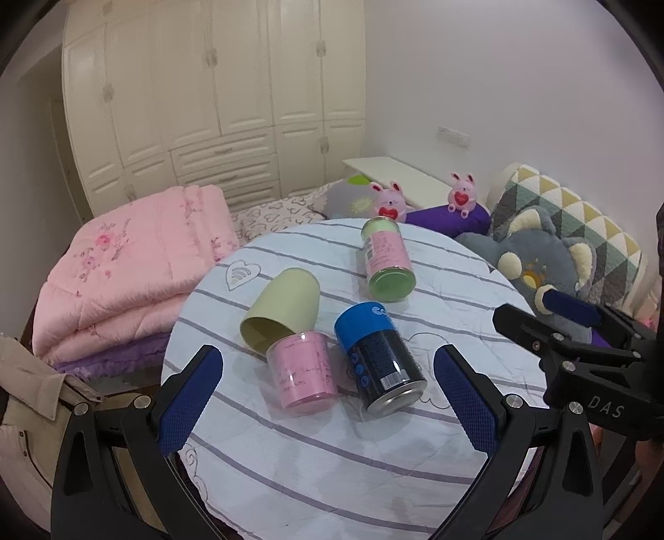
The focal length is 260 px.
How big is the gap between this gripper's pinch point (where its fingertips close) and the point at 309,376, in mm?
107

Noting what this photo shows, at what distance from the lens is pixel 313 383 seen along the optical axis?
0.706 feet

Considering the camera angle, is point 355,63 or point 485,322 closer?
point 485,322

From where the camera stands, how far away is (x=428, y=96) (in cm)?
120.1

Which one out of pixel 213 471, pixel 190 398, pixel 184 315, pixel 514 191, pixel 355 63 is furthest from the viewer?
pixel 355 63

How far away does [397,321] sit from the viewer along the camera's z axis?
0.330 metres

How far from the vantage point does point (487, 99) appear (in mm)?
854

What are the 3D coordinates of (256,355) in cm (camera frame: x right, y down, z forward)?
(-8.5, 10.0, 29.4)

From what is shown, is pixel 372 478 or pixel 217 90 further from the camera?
pixel 217 90

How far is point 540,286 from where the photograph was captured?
597mm

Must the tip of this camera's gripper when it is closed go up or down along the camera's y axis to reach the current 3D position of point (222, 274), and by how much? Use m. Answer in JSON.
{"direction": "up", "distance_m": 0.033}

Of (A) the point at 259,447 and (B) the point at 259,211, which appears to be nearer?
(A) the point at 259,447

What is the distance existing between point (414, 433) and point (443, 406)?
0.150 feet

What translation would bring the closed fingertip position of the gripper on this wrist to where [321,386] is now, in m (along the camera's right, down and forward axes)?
(-0.004, 0.067, 0.085)

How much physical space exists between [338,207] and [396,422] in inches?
46.18

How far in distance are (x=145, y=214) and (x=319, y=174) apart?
1441 mm

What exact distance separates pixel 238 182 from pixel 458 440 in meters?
2.005

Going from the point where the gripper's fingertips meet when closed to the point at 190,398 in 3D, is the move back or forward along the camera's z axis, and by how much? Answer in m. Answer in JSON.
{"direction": "back", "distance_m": 0.054}

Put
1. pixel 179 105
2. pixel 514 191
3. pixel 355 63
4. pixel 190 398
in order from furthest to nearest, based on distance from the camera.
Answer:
pixel 355 63 → pixel 179 105 → pixel 514 191 → pixel 190 398

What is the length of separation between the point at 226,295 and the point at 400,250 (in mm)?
267

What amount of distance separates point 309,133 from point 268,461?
6.730 ft

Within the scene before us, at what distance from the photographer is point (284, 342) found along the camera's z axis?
0.788 ft

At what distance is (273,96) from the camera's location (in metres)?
1.506

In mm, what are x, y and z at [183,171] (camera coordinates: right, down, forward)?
(-1053, -747, 1565)

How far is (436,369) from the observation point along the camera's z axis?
0.106 m

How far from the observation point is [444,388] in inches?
3.72

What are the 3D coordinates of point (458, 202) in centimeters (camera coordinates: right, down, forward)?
(49.3, -26.6, 84.0)
